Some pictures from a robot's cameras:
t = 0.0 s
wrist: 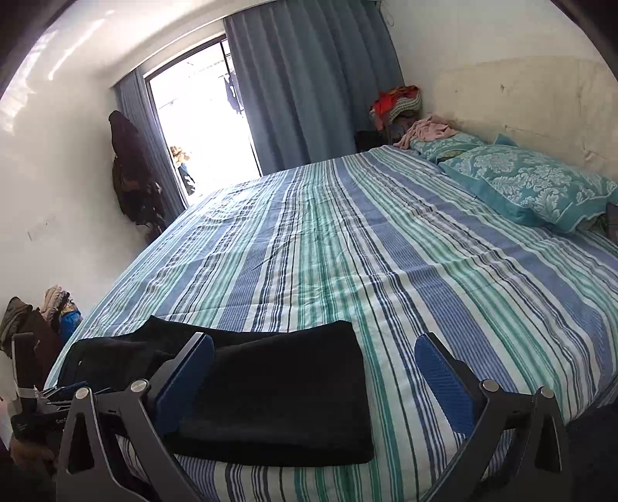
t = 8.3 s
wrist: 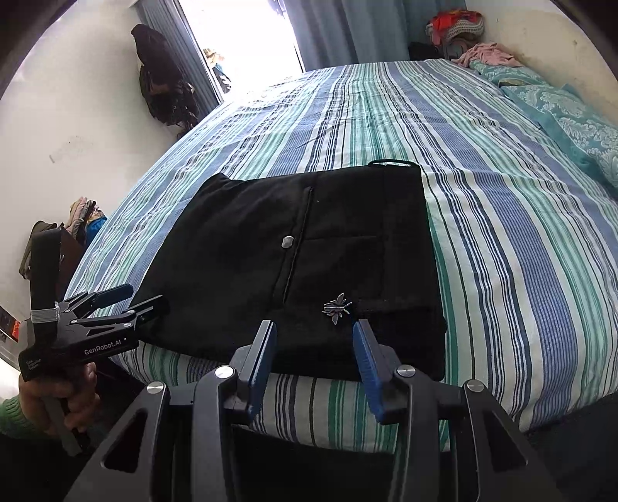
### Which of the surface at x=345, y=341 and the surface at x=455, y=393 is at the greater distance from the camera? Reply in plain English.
Of the surface at x=345, y=341 and the surface at x=455, y=393, the camera is farther from the surface at x=345, y=341.

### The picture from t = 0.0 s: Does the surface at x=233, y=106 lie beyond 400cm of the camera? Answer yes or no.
No.

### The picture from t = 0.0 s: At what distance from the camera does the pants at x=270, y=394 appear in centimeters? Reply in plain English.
The z-distance from the camera to the pants at x=270, y=394 is 22.5cm.

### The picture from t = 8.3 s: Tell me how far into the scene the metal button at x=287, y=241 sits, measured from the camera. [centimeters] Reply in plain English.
The metal button at x=287, y=241 lies at roughly 19.1cm from the camera.

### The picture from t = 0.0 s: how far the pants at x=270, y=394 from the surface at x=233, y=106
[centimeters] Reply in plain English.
The segment joining the pants at x=270, y=394 and the surface at x=233, y=106 has a length of 316.9cm.

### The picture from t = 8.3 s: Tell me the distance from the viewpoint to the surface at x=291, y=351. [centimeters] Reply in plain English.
The distance between the lens and the surface at x=291, y=351 is 14.5cm.

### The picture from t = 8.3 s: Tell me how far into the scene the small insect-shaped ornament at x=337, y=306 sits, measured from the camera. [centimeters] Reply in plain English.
Looking through the camera, the small insect-shaped ornament at x=337, y=306 is about 14.6cm away.

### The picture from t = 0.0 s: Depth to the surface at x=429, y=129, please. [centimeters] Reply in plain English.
The depth of the surface at x=429, y=129 is 109.1cm.

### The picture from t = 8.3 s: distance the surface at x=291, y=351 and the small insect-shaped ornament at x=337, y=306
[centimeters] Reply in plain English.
The surface at x=291, y=351 and the small insect-shaped ornament at x=337, y=306 are 4.1cm apart.

